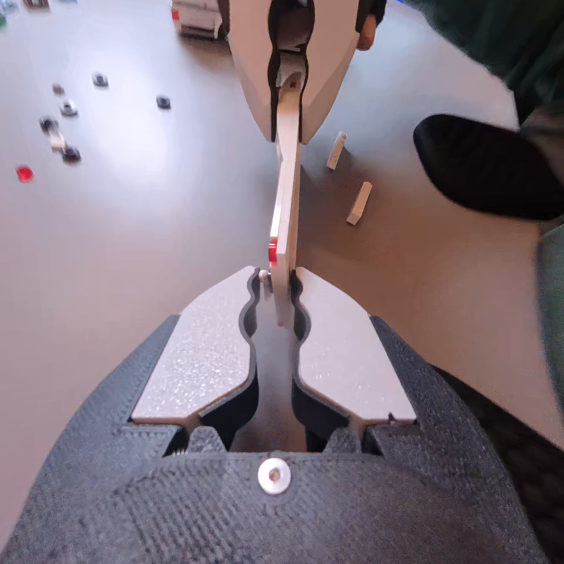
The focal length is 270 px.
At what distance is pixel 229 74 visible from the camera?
27.3cm

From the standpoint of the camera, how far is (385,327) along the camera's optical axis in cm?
9.1

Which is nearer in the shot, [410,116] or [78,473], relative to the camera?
[78,473]

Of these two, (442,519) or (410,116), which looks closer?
(442,519)

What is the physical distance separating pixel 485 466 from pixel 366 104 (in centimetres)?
35.5

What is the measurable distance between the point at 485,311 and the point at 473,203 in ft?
0.379

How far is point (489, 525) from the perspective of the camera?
4.7 cm

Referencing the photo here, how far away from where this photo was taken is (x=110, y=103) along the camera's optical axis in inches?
8.41

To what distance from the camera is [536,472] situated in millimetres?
153

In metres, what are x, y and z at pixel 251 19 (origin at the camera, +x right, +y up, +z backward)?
(-0.016, 0.136, -0.145)

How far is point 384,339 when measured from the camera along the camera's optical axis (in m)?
0.086

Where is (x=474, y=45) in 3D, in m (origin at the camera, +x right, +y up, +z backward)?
(0.177, 0.217, -0.262)

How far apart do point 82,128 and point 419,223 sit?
27.8 centimetres

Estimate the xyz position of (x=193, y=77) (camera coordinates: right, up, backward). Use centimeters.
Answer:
(-8.2, 18.7, -25.5)

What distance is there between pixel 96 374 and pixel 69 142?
162 millimetres

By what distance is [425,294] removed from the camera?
21.5cm

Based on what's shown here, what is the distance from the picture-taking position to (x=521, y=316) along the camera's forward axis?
23.4 cm

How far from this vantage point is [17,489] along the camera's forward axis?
10.6cm

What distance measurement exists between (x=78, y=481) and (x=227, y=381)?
1.34 inches

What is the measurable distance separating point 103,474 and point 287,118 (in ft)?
0.559

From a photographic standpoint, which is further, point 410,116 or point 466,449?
point 410,116
